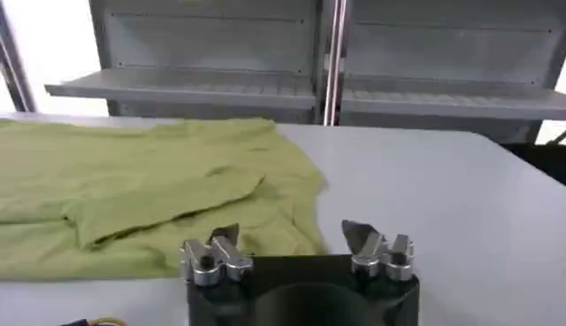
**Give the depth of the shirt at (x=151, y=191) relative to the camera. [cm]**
30.2

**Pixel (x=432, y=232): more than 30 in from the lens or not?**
No.

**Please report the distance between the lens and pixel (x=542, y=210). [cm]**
30.7

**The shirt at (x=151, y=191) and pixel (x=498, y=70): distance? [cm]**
145.4

